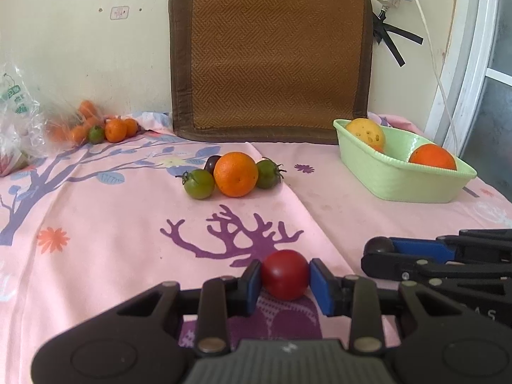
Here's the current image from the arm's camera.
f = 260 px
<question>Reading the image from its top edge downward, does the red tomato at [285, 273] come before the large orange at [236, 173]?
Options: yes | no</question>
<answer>no</answer>
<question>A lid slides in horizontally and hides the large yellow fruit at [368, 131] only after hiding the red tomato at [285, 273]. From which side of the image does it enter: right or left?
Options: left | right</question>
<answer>left</answer>
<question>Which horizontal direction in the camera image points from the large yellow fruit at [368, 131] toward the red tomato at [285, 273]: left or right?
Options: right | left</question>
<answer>left</answer>
